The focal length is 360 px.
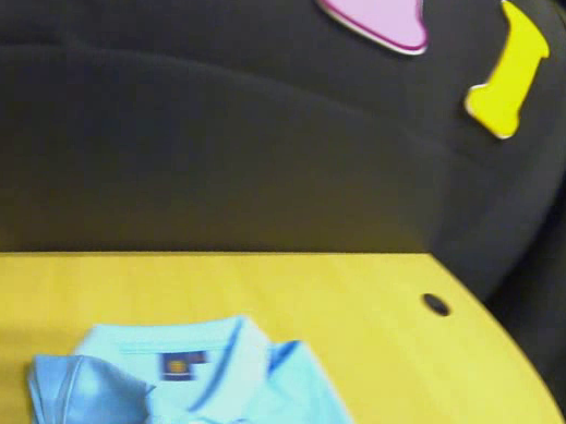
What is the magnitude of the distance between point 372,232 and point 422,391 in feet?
0.835

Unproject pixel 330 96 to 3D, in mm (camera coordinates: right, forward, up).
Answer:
(50, 302, 117)

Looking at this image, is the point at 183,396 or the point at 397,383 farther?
the point at 397,383

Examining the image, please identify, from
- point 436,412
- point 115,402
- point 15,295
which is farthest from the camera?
point 436,412

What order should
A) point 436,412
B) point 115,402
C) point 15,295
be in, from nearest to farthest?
point 115,402 → point 15,295 → point 436,412

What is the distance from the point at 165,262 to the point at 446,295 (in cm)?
42.5

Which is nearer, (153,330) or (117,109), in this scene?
(117,109)

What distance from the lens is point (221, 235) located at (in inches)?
14.99

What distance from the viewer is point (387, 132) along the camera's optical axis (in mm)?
364

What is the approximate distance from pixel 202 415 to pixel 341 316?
0.205 metres

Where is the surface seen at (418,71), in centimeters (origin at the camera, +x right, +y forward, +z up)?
(15.8, 32.6, 17.2)

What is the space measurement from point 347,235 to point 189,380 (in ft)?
0.999

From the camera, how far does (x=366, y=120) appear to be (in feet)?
1.114

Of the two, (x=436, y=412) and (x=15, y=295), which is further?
(x=436, y=412)

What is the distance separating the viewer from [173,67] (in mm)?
224

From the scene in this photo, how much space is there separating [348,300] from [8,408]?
363 mm

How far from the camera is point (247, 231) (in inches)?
15.32

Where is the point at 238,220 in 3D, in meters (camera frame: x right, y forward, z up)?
(-0.047, 0.370, -0.010)

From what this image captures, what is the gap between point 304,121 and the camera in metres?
0.308

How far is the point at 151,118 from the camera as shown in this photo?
9.57 inches

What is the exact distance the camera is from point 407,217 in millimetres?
501

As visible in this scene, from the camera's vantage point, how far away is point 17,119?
19.0cm

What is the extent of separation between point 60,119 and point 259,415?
28.8cm
